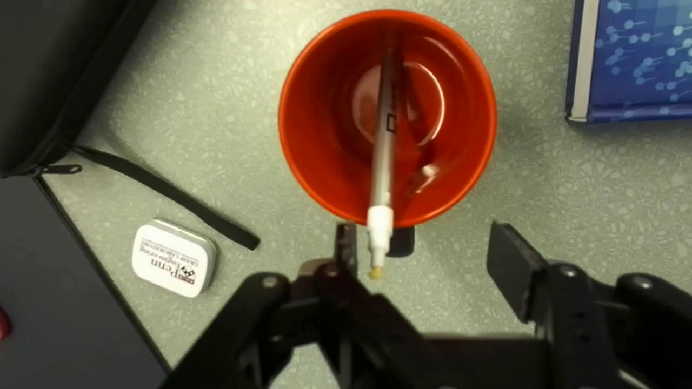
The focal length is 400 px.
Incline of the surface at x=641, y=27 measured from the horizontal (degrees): 1°
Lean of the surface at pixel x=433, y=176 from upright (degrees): 6°
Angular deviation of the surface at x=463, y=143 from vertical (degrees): 9°
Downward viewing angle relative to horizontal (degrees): 69°
